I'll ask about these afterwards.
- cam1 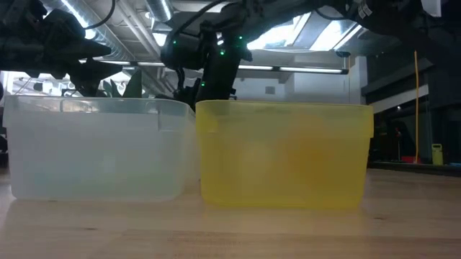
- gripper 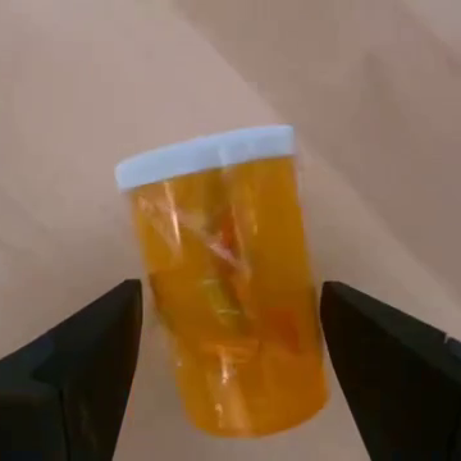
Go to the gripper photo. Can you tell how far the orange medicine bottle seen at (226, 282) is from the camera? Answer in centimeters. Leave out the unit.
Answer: 9.0
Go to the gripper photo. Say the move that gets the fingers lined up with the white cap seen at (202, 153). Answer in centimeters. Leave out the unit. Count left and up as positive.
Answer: [+0.9, +4.0]
